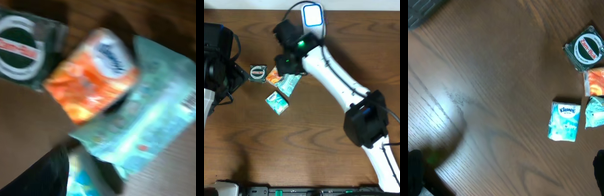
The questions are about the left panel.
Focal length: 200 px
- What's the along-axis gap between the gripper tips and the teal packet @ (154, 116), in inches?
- About 2.1 in.
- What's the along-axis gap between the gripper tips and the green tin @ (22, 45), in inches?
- About 3.8 in.
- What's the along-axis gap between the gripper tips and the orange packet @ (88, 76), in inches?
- About 3.0 in.
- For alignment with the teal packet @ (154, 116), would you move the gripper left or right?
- Right.
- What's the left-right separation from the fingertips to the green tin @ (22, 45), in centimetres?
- Left: 9.1 cm.
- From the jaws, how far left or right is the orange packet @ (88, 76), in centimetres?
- Left: 3.1 cm.
